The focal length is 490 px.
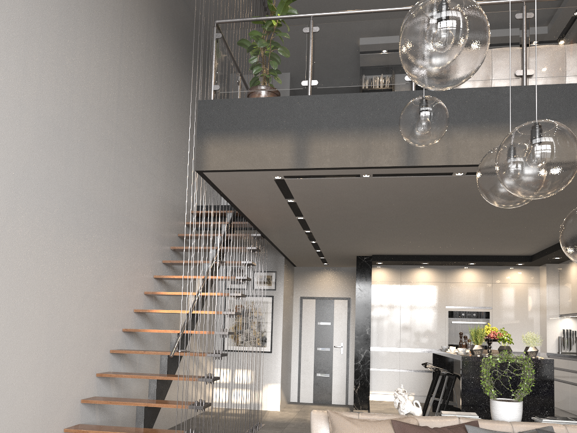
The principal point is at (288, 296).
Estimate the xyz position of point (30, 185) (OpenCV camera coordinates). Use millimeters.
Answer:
(-2003, -863, 3833)

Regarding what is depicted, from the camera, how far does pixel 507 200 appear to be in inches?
69.9

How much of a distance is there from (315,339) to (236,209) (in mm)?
4748

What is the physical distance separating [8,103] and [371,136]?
2699 millimetres

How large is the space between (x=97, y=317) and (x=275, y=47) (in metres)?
2.98

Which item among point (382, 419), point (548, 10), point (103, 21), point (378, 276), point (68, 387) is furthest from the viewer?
point (378, 276)

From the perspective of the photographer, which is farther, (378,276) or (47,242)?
(378,276)

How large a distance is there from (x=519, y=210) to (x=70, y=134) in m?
4.35

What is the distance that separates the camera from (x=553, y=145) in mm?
1417

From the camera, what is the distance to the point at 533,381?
16.5 ft

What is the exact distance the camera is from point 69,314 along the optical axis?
4371 mm

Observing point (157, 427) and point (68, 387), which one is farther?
point (157, 427)

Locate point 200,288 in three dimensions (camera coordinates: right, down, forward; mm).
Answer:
(-777, -74, 4344)

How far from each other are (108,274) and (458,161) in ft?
11.4

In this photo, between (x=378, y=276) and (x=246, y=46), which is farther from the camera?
(x=378, y=276)

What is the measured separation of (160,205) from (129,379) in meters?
2.21

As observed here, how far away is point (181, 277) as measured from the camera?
602 cm

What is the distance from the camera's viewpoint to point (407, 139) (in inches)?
74.3

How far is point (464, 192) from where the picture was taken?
4445 mm

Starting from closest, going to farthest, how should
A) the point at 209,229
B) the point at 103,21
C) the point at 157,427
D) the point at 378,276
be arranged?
the point at 103,21
the point at 157,427
the point at 209,229
the point at 378,276

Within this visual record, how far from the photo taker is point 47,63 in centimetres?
400

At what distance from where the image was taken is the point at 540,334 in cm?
797

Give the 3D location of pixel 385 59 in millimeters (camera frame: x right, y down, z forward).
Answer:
(783, -1911, 3972)
